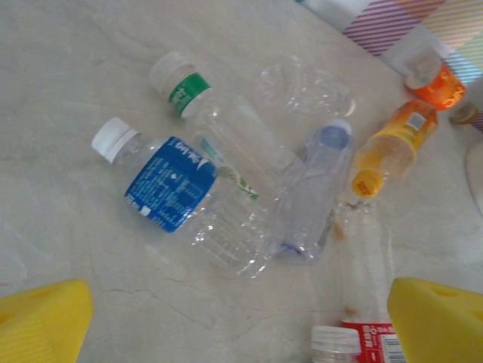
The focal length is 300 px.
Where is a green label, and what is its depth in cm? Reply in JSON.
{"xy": [193, 85], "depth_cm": 26.1}
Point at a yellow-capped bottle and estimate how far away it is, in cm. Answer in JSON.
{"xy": [388, 154], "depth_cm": 36.8}
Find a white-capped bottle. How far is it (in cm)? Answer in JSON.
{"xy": [167, 181], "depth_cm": 20.5}
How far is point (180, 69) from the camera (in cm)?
26.3
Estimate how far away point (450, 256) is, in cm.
42.6
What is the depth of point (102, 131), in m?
0.215
